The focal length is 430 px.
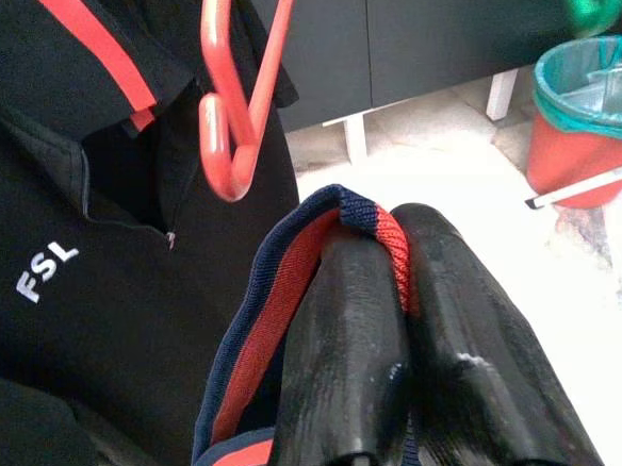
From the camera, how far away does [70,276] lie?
0.28 metres

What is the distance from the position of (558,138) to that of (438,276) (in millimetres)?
888

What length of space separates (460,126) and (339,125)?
32.2 cm

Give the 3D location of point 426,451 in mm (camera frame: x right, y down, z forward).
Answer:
(17, 32, 63)

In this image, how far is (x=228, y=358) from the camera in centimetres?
10.4

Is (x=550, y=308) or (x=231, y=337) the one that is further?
(x=550, y=308)

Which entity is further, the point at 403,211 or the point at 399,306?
the point at 403,211

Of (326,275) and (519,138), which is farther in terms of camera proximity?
(519,138)

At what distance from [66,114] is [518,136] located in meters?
1.08

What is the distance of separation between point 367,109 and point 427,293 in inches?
33.71

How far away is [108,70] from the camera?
20.6cm

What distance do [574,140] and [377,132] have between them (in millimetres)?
490

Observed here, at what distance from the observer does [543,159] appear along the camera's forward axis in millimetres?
875

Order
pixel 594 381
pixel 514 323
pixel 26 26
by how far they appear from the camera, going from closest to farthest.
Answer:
pixel 514 323 < pixel 26 26 < pixel 594 381

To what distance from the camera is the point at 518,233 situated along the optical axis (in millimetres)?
898

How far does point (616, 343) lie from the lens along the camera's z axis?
2.432ft

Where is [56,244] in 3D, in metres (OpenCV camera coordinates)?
(-0.154, 0.007, 0.264)

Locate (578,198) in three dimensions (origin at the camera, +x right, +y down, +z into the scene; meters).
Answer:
(0.555, -0.072, 0.887)

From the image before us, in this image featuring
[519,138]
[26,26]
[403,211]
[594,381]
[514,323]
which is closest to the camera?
[514,323]

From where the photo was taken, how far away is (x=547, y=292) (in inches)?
32.04

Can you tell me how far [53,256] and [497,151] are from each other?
101.1cm

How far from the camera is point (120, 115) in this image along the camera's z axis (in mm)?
222

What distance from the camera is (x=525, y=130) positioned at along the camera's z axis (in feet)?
3.52
